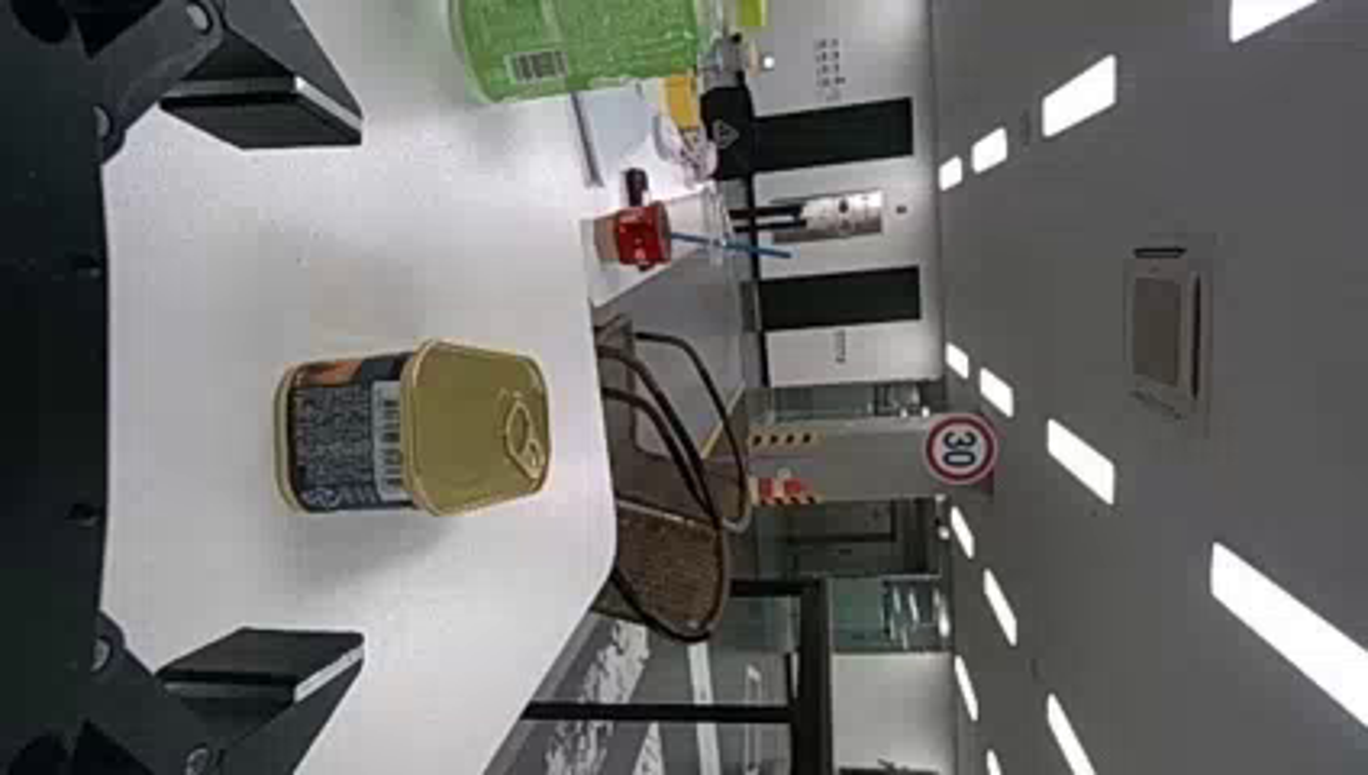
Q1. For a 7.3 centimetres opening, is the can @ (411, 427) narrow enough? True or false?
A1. True

